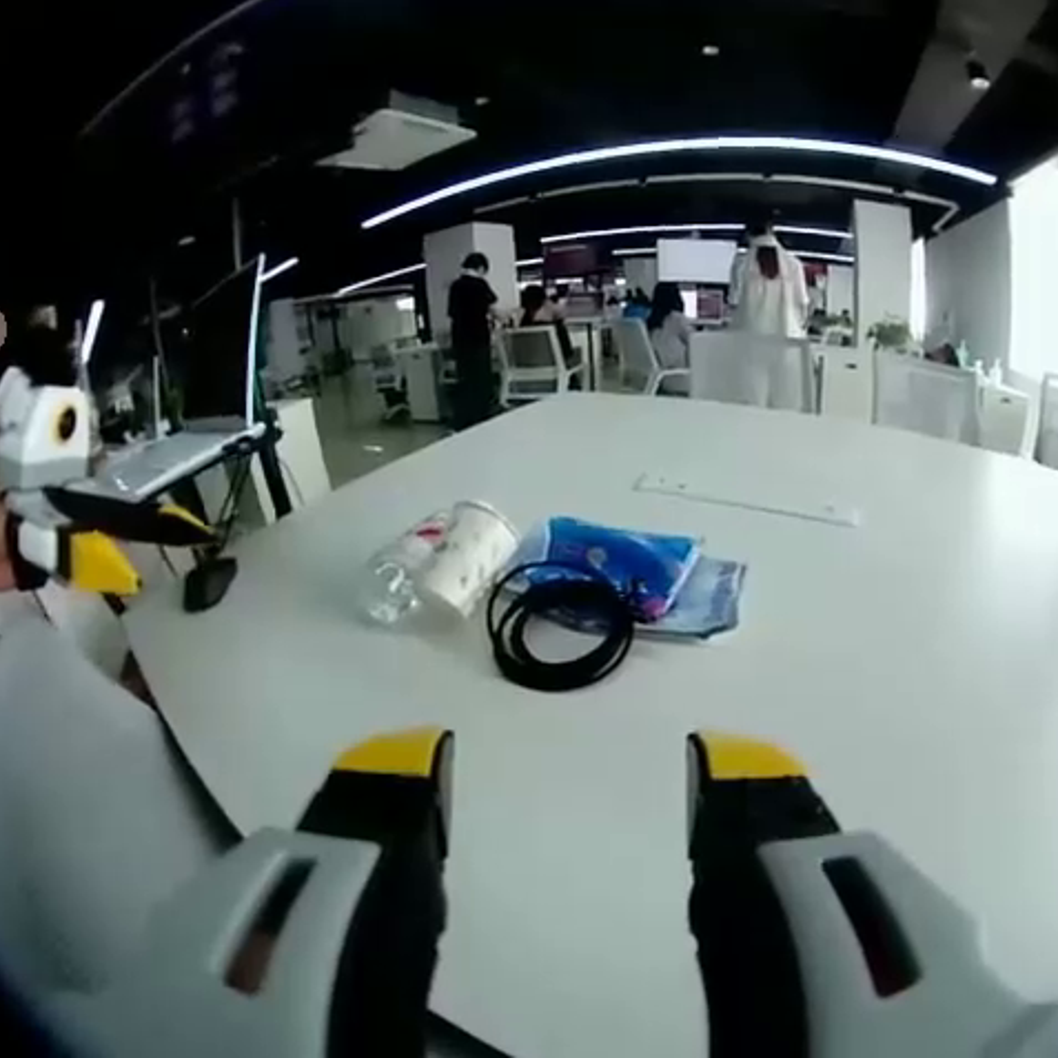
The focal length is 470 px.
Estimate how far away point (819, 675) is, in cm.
28.9
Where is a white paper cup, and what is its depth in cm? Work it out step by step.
Pixel: (480, 546)
Endpoints: (445, 606), (494, 509)
Size in pixels = sqrt((494 - 445)^2 + (606 - 509)^2) = 109 px
Real size: about 8.7 cm
Depth = focal length * real size / size in pixels = 470 * 8.7 / 109 = 37.5 cm
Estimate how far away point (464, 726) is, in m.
0.280
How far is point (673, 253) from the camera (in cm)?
288.7
